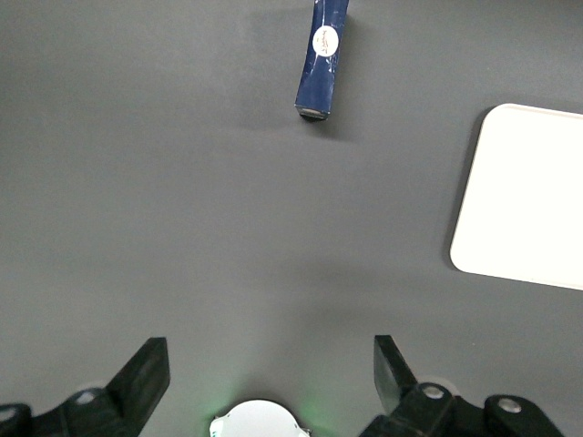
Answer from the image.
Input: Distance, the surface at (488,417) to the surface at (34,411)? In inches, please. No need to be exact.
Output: About 26 inches, straight-line.
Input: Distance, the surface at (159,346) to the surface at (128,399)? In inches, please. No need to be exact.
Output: About 1 inch, straight-line.
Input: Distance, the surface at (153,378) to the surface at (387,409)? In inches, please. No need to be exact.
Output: About 3 inches, straight-line.
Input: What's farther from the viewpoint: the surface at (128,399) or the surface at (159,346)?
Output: The surface at (159,346), it's more distant.
